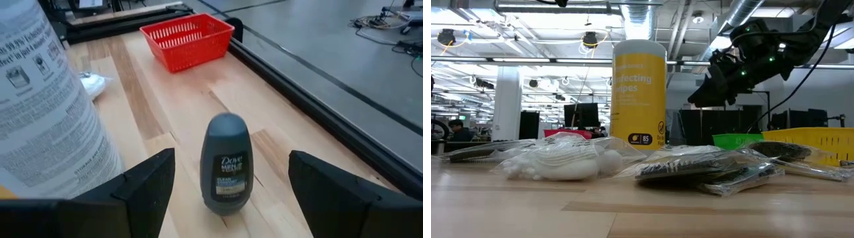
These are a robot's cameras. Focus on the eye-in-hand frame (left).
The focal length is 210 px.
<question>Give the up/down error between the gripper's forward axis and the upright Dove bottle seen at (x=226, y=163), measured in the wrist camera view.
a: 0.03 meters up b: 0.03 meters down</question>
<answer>b</answer>
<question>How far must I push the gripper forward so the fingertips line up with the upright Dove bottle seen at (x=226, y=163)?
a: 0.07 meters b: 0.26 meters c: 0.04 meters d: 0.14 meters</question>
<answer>c</answer>
